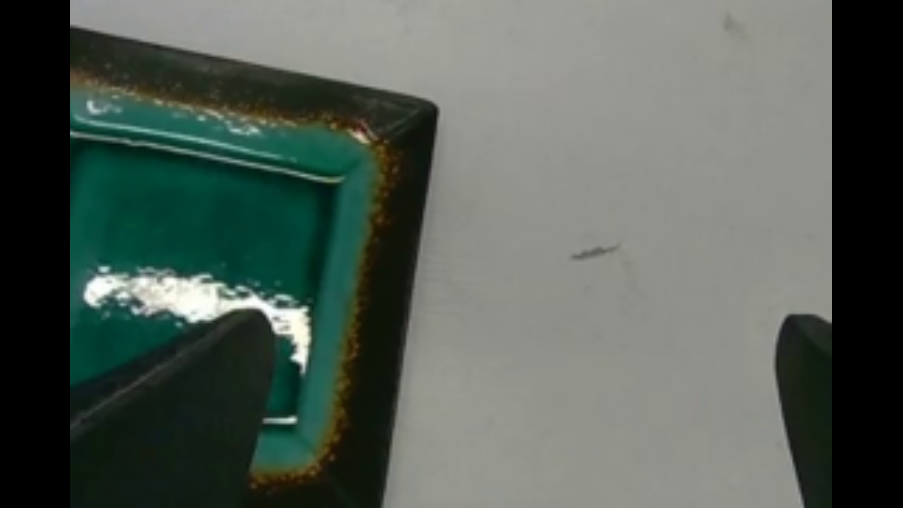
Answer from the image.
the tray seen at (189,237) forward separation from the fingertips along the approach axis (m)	0.163
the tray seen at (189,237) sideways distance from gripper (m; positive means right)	-0.162
